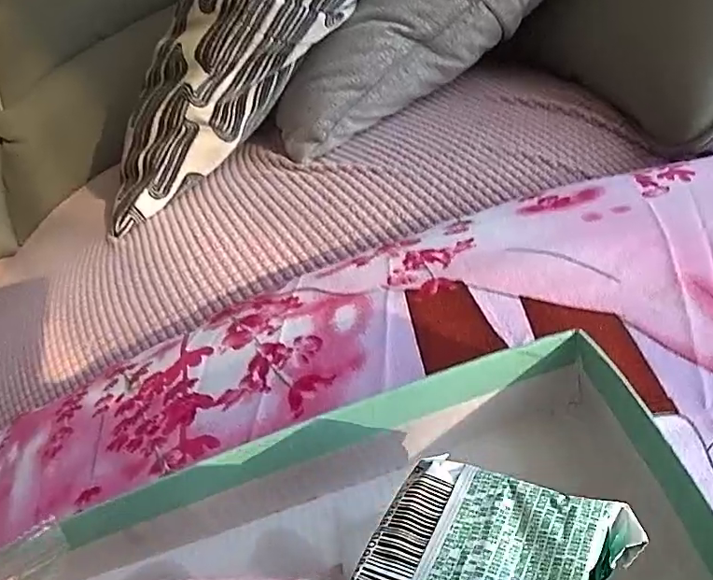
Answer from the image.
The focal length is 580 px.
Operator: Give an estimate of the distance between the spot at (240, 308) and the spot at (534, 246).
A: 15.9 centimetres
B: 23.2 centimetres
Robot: A
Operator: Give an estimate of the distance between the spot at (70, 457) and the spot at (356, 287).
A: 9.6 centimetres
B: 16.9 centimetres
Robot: B
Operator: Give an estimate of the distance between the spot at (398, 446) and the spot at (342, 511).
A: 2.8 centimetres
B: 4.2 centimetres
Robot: A
